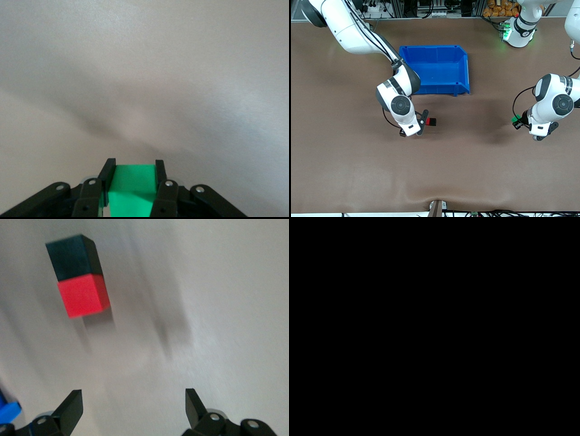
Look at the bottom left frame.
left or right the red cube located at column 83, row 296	left
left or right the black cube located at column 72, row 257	left
